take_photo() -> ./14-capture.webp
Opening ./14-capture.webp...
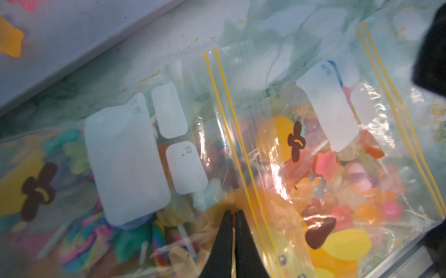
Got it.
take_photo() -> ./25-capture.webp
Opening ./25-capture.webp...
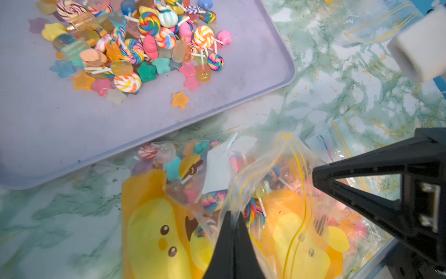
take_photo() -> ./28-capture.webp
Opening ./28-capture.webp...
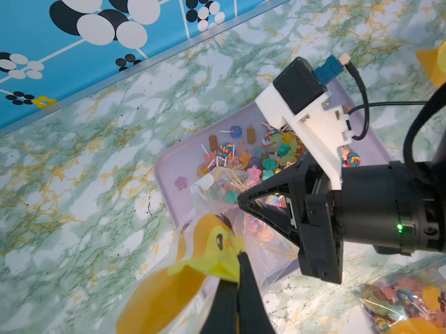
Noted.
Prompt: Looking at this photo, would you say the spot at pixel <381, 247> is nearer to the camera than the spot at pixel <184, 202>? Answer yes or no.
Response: Yes.

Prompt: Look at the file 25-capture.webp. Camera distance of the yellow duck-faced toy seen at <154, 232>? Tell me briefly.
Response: Somewhere near 14.3 cm.

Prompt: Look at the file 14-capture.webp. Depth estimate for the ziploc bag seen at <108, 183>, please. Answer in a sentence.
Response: The ziploc bag seen at <108, 183> sits about 8.0 cm away.

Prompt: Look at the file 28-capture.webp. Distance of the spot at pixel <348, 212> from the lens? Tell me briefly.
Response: Looks like 13.2 cm.

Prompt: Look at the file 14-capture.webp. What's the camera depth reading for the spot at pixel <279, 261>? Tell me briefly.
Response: 10.1 cm from the camera.

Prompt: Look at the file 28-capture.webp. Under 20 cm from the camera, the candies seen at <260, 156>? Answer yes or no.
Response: No.

